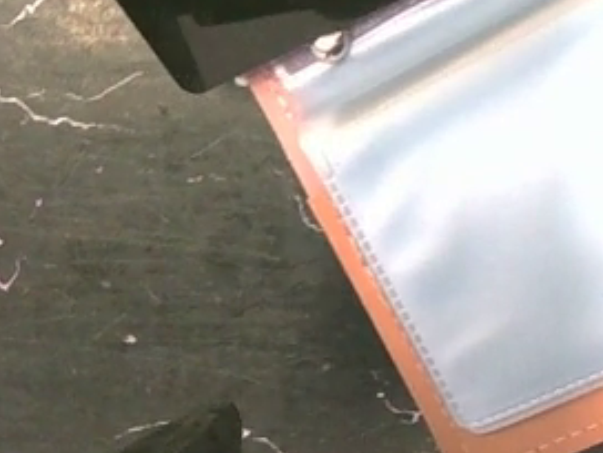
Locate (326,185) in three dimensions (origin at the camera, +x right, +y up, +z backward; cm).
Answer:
(0.5, 0.6, -15.4)

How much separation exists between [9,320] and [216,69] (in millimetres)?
67

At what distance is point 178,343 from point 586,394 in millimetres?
73

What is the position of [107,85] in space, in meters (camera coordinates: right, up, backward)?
(-0.031, 0.023, -0.171)

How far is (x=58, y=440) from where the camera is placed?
189 mm

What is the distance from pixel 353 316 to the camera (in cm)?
16.7

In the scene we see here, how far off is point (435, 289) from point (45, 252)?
72mm

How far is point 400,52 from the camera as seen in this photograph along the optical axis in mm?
146

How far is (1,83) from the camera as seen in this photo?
0.581ft

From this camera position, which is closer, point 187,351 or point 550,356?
point 550,356

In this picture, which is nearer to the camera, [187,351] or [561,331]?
[561,331]

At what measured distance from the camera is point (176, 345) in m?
0.178

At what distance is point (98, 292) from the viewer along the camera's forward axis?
0.180 meters

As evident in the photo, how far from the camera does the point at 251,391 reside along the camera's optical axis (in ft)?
0.575

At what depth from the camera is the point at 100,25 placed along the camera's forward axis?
17.0 centimetres

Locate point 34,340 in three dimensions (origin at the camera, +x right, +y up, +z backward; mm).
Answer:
(-48, -21, -186)

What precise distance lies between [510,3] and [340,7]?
0.082ft

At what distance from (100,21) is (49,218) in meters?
0.036

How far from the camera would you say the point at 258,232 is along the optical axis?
0.169 m

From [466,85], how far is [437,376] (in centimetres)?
4.7
